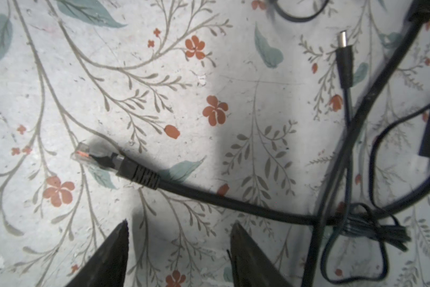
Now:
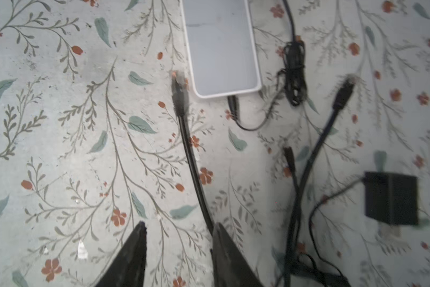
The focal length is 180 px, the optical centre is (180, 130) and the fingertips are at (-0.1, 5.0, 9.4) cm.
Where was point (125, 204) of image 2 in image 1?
[70, 166]
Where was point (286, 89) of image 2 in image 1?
out of view
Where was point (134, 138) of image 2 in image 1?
[75, 35]
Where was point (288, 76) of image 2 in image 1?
out of view
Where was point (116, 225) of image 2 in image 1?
[55, 205]
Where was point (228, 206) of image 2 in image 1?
[250, 159]
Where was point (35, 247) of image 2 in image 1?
out of view
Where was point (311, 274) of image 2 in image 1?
[365, 230]
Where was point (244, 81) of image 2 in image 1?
out of view
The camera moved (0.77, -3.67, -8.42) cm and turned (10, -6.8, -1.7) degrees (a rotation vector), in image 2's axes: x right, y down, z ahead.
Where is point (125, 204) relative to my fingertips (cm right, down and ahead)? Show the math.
Same point in image 1: (70, 166)
Lens distortion: small
Without the rotation = (70, 166) rotated by (-10, 6.8, 1.7) degrees = (92, 194)
Parallax in x = 92 - 125 = -33 px
Pixels from centre = 92 - 180 = -88 px
Depth = (focal length · move right - pixels from centre · move ahead) / parallax = (180 · 0.77 - (-88) · (-8.42)) / (-33) = (138.6 - 740.96) / (-33) = -602.36 / (-33) = 18.3 cm
Right of the camera ≈ -5.5 cm
Down from the camera ≈ 7.0 cm
From the fingertips = (right, down, depth) - fingertips = (-5.5, 7.0, 18.3) - (-0.1, 5.0, 9.4) = (-5.4, 2.0, 8.9) cm
Between the fingers? no
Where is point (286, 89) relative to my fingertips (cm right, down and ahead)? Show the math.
Same point in image 1: out of view, so can't triangulate
Depth ≈ 19.7 cm
Right of the camera ≈ 11.7 cm
Down from the camera ≈ -4.2 cm
From the fingertips = (right, down, depth) - fingertips = (11.7, -4.2, 19.7) - (-0.1, 5.0, 9.4) = (11.8, -9.2, 10.3) cm
Between the fingers? no
